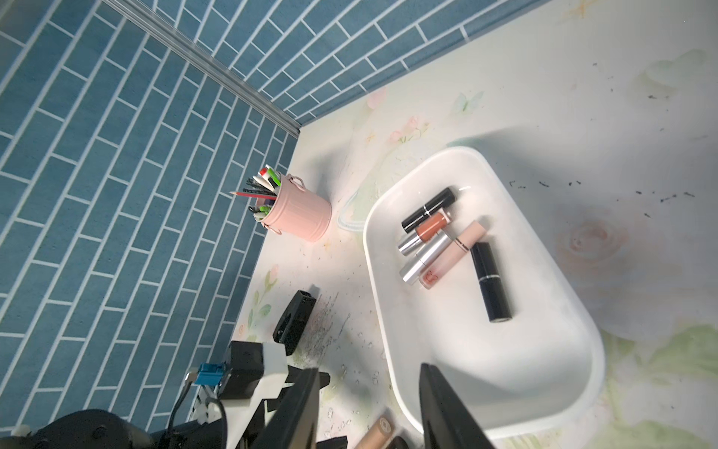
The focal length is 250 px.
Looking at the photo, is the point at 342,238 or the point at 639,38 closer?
the point at 639,38

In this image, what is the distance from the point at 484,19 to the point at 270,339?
2.188 feet

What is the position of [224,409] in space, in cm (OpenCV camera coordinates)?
(-11.1, 13.3, 20.3)

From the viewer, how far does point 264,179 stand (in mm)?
460

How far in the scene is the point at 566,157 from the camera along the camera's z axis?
0.260 metres

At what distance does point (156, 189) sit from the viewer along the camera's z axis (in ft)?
1.965

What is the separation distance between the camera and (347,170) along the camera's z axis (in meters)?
0.525

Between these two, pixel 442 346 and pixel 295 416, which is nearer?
pixel 295 416

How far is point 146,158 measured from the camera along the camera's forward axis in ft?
1.919

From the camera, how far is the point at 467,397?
0.245 meters

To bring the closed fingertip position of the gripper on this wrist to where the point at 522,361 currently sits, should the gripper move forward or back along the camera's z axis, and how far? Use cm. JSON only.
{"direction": "forward", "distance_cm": 13.5}

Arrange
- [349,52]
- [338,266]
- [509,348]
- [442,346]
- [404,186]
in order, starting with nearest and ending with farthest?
[509,348] < [442,346] < [404,186] < [338,266] < [349,52]

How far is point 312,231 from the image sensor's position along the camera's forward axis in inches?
19.78

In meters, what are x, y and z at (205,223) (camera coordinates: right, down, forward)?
(-0.418, -0.022, 0.673)

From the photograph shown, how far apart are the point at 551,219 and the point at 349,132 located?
435 mm

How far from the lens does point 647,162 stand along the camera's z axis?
217 mm

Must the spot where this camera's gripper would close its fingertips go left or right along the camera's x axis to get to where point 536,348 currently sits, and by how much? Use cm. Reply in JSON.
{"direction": "right", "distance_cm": 15.6}

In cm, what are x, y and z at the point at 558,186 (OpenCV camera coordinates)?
(20.0, -4.4, 25.7)

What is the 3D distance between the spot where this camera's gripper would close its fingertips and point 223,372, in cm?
17.0

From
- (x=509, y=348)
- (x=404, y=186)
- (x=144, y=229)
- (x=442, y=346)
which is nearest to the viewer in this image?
(x=509, y=348)

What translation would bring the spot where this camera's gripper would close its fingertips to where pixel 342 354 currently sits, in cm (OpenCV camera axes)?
(-3.0, 11.9, 28.3)

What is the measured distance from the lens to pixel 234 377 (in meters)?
0.197

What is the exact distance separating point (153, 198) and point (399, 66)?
2.067ft

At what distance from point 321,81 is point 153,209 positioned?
0.497 metres

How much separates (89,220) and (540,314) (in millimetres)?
795

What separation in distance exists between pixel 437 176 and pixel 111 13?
76.7 centimetres

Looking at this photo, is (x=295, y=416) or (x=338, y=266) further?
(x=338, y=266)
